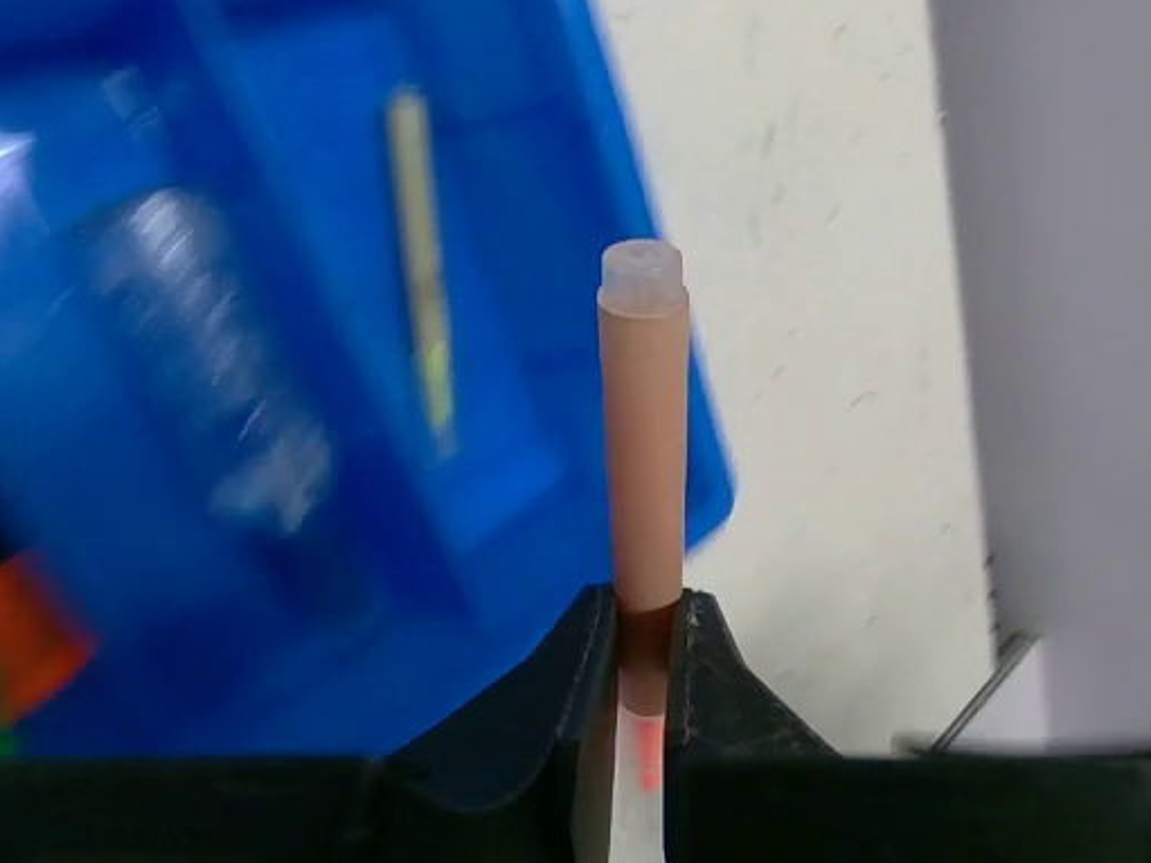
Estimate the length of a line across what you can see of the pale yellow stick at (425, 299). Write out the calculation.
Actual size ≈ 11.9 cm
Opposite edges: (403, 88), (442, 454)
Size in pixels = √((442 − 403)² + (454 − 88)²) = 368 px
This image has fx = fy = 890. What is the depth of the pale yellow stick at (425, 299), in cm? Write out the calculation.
Distance = focal length × actual size ÷ size in pixels = 890 × 11.9 ÷ 368 = 28.8 cm
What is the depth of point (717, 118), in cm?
39.1
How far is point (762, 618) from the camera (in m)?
0.456
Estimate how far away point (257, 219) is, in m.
0.233
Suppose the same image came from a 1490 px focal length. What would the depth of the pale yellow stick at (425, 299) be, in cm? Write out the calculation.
Distance = focal length × actual size ÷ size in pixels = 1490 × 11.9 ÷ 368 = 48.2 cm
